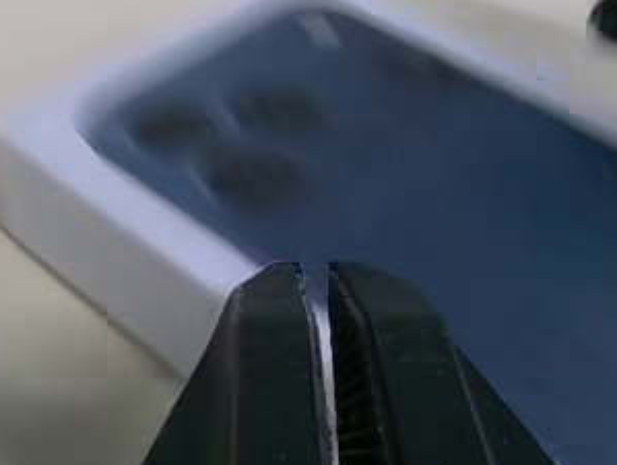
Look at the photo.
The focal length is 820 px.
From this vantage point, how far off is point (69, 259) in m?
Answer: 0.152 m
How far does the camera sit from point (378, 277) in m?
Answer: 0.087 m
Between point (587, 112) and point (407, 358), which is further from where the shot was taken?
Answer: point (587, 112)
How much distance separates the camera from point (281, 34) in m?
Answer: 0.179 m
